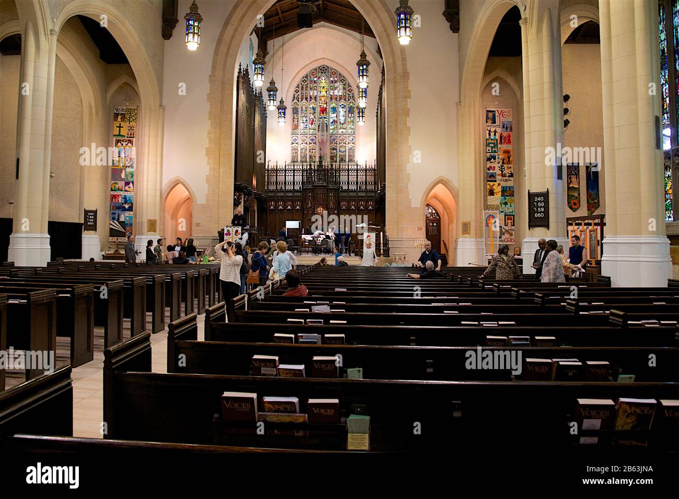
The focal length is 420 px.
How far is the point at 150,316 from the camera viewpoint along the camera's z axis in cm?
739

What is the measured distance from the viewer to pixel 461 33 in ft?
48.5

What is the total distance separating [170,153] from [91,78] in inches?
143

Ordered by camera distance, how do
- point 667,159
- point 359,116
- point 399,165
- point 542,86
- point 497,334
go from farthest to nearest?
point 359,116 > point 399,165 > point 667,159 > point 542,86 > point 497,334

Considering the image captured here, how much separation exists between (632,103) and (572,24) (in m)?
6.92

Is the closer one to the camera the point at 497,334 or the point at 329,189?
the point at 497,334

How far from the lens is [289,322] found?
304 cm

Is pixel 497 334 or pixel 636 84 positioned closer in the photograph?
pixel 497 334

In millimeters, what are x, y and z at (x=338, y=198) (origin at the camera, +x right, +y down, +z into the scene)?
(-68, -2683, 21703)

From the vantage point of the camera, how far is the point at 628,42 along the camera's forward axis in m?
5.91

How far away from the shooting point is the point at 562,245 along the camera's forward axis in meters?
8.13

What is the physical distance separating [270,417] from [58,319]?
479 centimetres

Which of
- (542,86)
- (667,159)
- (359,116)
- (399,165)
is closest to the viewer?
(542,86)

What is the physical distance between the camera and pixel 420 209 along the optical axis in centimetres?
1508

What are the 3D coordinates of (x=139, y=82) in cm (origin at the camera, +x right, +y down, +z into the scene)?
(-699, -584, 1452)

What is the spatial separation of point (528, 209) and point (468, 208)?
5942 millimetres

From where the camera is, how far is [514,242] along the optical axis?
15453 millimetres

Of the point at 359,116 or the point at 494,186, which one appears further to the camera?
the point at 359,116

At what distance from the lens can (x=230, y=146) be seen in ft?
51.6

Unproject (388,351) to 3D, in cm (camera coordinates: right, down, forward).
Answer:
(26, 54, 221)

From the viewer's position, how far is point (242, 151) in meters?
16.9

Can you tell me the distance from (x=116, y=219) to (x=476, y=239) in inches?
516

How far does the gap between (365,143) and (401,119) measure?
31.0 ft
